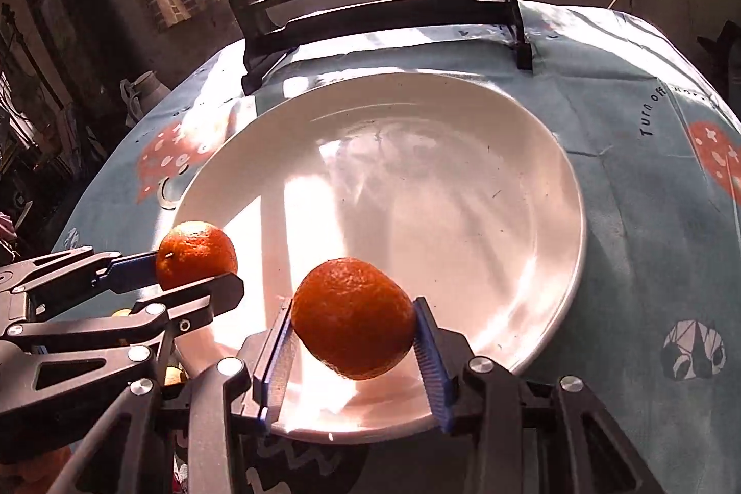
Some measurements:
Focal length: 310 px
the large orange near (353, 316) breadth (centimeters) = 4.3
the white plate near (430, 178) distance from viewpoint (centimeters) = 19.5
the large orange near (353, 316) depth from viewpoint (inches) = 3.7
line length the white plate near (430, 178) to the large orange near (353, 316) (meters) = 0.126
